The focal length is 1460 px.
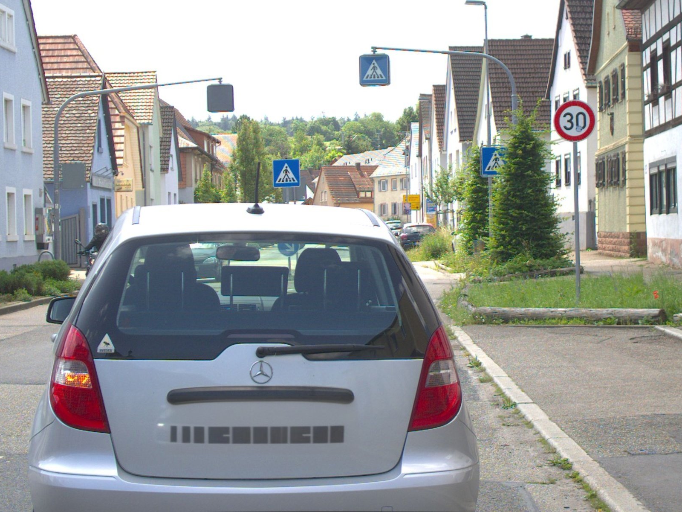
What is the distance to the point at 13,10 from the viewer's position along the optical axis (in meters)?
39.3

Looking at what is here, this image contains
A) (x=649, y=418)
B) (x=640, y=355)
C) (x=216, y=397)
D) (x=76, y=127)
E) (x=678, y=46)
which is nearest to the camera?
(x=216, y=397)

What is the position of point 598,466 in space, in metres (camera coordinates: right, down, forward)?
(1.61, 1.31, 9.18)

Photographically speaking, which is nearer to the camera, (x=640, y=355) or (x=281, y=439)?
(x=281, y=439)

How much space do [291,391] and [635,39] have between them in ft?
136

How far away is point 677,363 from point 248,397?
10.0 metres

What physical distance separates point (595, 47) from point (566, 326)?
123 ft

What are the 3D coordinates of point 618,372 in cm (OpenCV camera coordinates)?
(269, 112, 1423)

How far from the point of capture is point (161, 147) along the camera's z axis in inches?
2942

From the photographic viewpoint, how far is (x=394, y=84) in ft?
129

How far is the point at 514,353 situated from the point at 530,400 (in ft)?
14.0

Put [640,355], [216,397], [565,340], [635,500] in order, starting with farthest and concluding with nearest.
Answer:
[565,340] > [640,355] > [635,500] > [216,397]

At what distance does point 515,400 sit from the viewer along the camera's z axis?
42.0 ft

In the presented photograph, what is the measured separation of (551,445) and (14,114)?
30928mm

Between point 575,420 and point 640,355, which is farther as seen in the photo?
point 640,355

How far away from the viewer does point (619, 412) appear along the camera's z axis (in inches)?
450

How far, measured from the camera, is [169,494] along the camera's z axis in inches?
211

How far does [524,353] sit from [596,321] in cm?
323

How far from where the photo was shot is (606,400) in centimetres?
1218

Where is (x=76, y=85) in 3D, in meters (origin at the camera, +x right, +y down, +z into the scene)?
(-9.54, -6.09, 52.54)

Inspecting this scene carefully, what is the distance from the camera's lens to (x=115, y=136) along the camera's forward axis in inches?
2108

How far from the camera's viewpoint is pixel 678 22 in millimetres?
36321

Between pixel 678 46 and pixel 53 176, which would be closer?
pixel 678 46
